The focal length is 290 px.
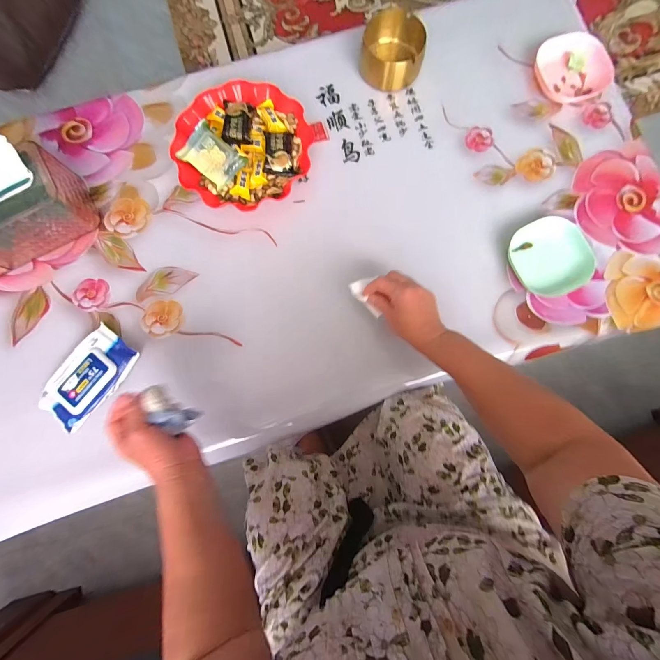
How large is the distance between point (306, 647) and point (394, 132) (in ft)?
2.340

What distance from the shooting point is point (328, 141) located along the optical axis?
1.796 feet

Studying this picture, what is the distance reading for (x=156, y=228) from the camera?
522 mm

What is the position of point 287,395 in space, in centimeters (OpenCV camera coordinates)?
(-8.6, 13.2, 59.4)

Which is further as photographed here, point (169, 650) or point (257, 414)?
point (257, 414)

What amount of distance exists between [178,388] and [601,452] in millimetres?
573

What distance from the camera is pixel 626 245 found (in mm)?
527

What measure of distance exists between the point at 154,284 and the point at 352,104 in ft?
1.617

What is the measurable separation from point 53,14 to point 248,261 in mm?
1279

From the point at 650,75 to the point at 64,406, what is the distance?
6.474 feet

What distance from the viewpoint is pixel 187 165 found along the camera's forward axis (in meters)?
0.501

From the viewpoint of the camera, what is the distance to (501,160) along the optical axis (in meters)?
0.542

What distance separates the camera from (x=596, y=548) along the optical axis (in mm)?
196

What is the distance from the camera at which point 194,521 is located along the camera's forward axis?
32.9 centimetres

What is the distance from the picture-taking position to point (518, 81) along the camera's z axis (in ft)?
1.823

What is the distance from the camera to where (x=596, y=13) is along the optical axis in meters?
1.106

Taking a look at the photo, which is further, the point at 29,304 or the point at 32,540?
the point at 32,540

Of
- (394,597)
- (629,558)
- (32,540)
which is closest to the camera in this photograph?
(629,558)

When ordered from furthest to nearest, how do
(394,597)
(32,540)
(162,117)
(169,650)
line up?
(32,540) > (162,117) > (169,650) > (394,597)

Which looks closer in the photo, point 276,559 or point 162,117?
point 276,559

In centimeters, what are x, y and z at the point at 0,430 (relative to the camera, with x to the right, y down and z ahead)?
(-55.1, 16.9, 49.3)

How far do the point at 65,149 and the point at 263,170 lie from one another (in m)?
0.376

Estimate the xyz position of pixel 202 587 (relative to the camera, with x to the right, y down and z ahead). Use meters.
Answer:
(-0.134, 0.270, 0.309)
